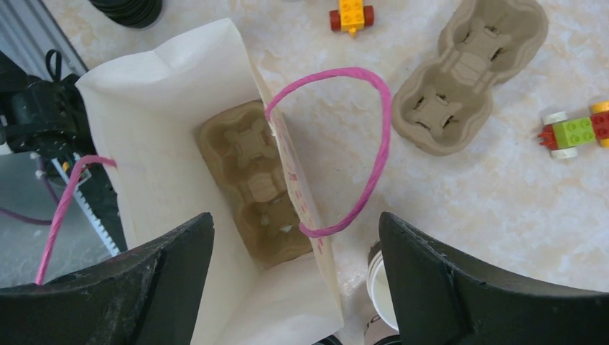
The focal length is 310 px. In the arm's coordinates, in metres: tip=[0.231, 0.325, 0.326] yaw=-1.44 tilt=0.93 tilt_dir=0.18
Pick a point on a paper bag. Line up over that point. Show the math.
Paper bag: pixel (155, 91)
Where the gripper would land: (315, 200)
Gap right in the image ≈ -0.119 m
Gap up in the image ≈ 0.090 m
Image right, in the arm's axes = (cos(yaw), sin(yaw)) = (cos(-1.44), sin(-1.44)) = (0.130, -0.991)
Image up, in the arm's axes = (-sin(yaw), cos(yaw)) = (0.991, 0.130)
Move = gap right * image right + gap up * image up = -0.119 * (0.130, -0.991) + 0.090 * (0.991, 0.130) = (0.074, 0.130) m
Goal = tip + move = (0.231, 0.325) + (0.074, 0.130) = (0.305, 0.455) m
Distance to move = sqrt(0.074^2 + 0.130^2) = 0.150 m
Already lined up (within 0.02 m)? 0.150 >= 0.02, so no
